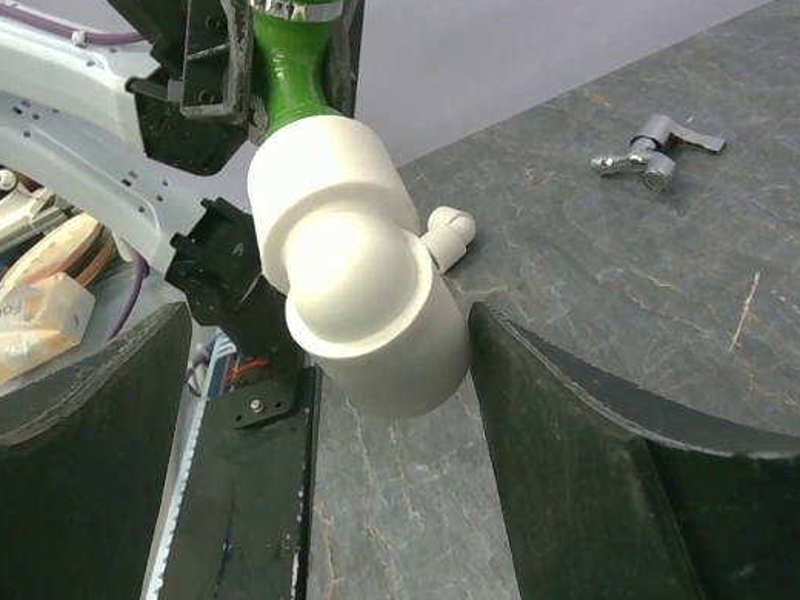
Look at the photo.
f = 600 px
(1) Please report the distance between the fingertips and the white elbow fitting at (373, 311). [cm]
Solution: 3.0
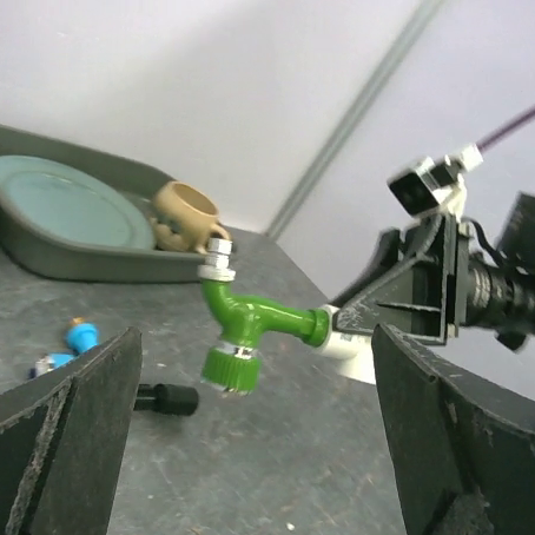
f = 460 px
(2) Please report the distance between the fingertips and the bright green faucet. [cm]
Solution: 16.6
